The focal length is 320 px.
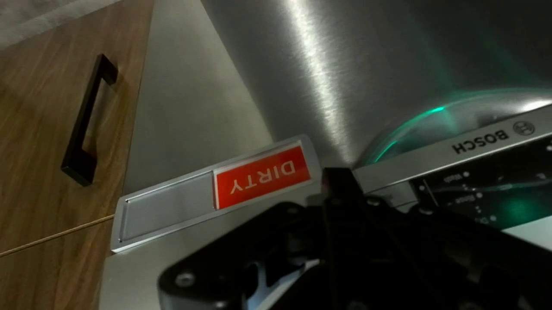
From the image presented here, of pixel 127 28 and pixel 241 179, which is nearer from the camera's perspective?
pixel 241 179

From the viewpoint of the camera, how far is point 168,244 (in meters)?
0.235

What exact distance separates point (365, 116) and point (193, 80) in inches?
8.26

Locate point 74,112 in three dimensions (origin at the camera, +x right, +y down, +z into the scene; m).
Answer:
(-0.287, -0.061, 0.447)

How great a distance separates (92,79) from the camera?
42.5cm

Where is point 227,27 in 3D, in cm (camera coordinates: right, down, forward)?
(-6.9, -17.6, 43.2)

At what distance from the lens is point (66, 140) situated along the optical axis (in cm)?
41.0

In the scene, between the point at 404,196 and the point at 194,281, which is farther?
the point at 404,196

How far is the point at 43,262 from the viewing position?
29.5cm

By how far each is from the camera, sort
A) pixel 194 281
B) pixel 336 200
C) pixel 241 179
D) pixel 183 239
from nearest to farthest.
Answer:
pixel 194 281 < pixel 336 200 < pixel 183 239 < pixel 241 179

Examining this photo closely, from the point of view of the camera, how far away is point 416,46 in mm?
304

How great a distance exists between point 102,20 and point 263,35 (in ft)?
1.441

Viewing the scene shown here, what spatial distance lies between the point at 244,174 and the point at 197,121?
99mm

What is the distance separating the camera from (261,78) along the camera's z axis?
340mm

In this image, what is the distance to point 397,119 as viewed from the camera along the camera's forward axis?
10.07 inches

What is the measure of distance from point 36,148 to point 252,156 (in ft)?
1.099

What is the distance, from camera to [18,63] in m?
0.627

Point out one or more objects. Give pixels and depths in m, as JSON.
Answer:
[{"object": "dish washing machine", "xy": [366, 86], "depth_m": 0.289}]
